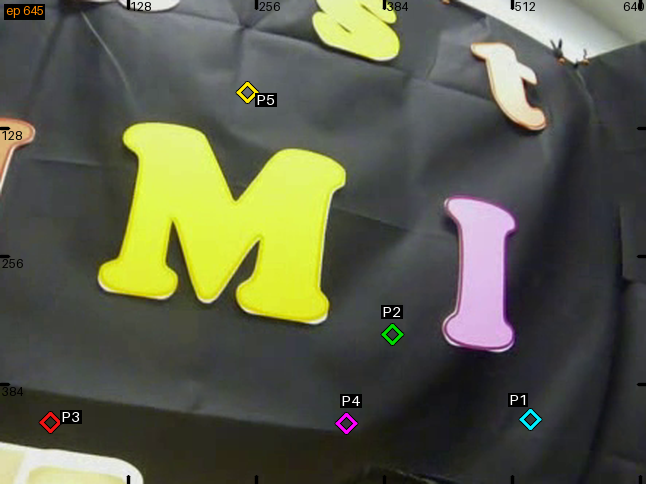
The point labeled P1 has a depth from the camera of 0.76 m.
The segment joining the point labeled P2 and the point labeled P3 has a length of 0.54 m.
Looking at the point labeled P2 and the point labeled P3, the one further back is the point labeled P2.
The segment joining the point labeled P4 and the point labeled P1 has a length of 0.37 m.
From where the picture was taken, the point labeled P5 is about 0.73 m away.
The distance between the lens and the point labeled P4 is 0.69 m.
